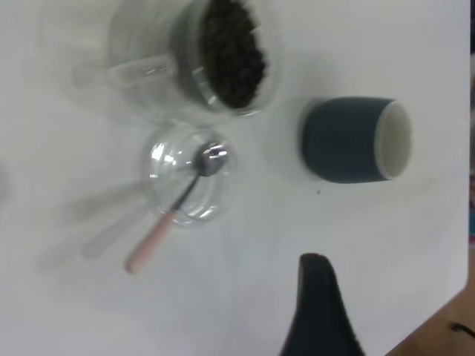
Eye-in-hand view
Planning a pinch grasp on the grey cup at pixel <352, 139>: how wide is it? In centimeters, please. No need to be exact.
About 12 cm across.
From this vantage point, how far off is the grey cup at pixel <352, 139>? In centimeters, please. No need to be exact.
Estimated at 44 cm.
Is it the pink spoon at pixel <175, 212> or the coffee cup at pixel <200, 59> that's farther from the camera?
The pink spoon is the more distant one.
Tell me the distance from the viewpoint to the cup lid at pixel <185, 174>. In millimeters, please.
It's 385 mm away.
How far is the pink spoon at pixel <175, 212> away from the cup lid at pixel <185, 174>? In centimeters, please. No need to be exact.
Somewhere around 3 cm.
